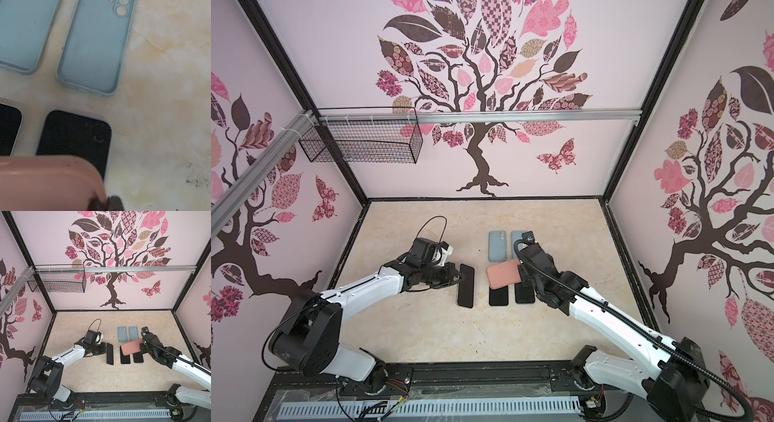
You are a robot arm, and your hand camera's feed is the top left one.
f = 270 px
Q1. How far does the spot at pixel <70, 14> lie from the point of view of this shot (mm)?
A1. Around 327 millimeters.

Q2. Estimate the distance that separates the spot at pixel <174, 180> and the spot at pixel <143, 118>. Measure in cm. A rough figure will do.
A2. My estimate is 7 centimeters.

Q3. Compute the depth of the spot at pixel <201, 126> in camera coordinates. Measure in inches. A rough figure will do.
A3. Somewhere near 13 inches.

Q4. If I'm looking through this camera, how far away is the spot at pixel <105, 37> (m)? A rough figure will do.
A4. I'd estimate 0.32 meters.

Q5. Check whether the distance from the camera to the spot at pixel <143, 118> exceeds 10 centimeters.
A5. yes

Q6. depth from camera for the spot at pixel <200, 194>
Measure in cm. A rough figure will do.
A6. Roughly 30 centimeters from the viewpoint.

